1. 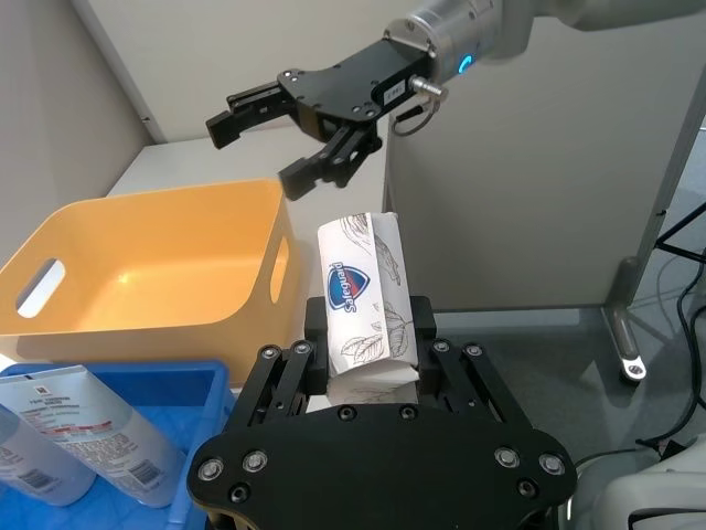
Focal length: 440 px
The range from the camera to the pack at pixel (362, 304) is 0.153 m.
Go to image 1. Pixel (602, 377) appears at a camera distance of 1.143 m.
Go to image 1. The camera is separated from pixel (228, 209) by 0.500 m.
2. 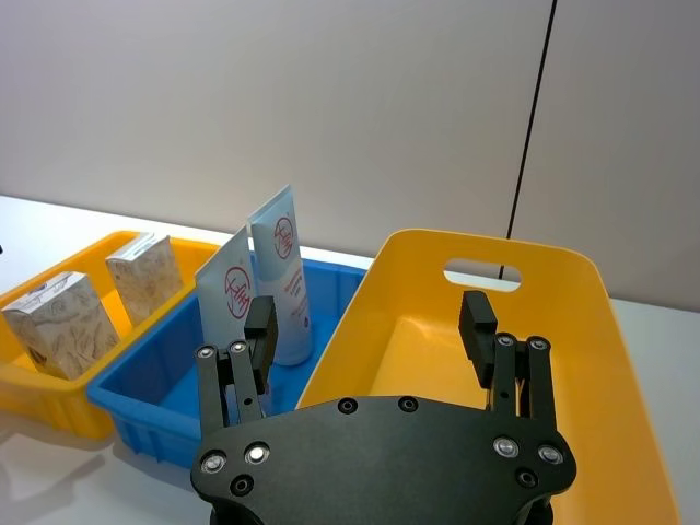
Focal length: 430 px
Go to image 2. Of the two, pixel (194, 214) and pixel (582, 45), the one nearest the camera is pixel (582, 45).
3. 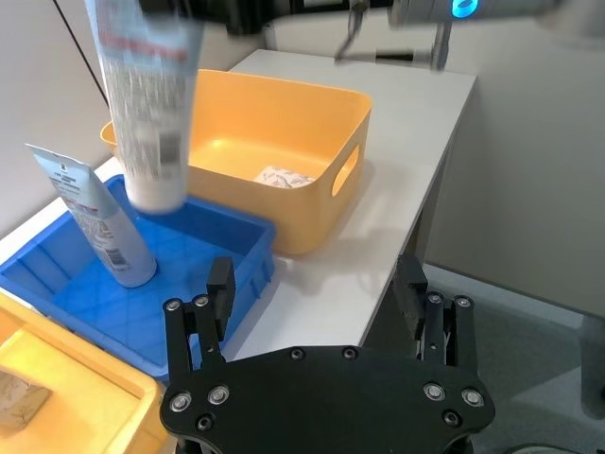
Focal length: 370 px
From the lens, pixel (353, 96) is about 0.458 m away.
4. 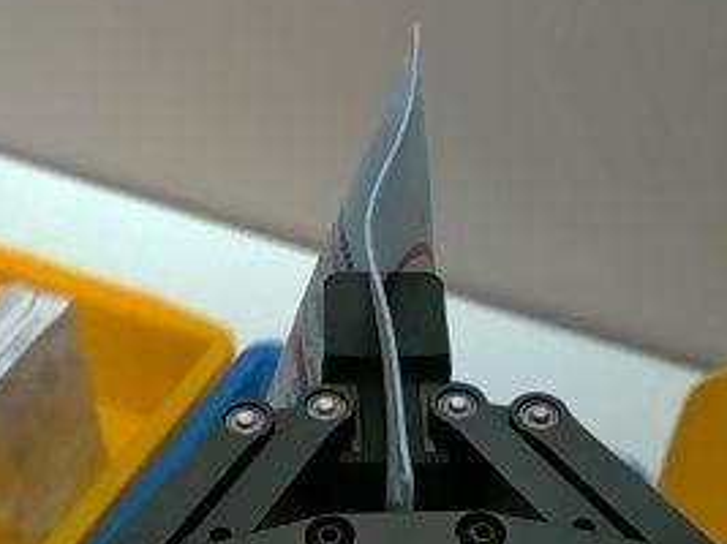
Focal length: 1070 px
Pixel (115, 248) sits 0.626 m from the camera.
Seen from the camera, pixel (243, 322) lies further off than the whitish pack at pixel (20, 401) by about 0.179 m.
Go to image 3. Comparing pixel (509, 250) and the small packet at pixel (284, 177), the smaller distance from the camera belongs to the small packet at pixel (284, 177).
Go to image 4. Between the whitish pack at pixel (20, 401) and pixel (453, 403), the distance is 0.290 m.
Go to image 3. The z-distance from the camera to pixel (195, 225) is 0.454 m.
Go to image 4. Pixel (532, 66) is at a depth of 0.486 m.
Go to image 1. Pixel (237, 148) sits 0.828 m from the camera.
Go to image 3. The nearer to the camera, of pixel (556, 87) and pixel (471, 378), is pixel (471, 378).
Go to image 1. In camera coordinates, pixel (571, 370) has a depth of 1.169 m.
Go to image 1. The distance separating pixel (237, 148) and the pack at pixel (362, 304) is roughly 0.749 m.
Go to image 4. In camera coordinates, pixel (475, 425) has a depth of 0.150 m.
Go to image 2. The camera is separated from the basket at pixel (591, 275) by 0.352 m.
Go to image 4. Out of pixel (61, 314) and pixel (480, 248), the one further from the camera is pixel (480, 248).
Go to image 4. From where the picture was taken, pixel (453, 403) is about 0.155 m away.
